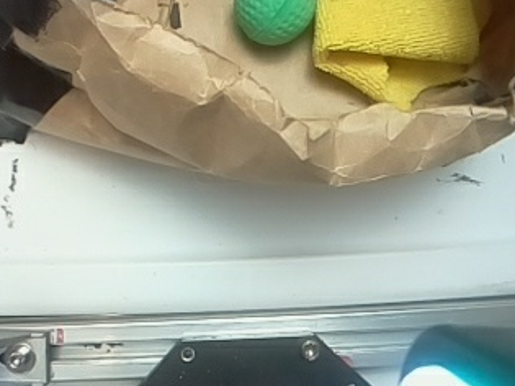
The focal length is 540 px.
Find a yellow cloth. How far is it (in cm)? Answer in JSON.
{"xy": [401, 7], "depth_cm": 25.5}
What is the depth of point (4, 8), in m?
0.189
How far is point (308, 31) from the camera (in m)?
0.285
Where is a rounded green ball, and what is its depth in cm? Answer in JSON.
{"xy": [275, 2], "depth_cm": 26.1}
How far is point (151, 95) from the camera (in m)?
0.183
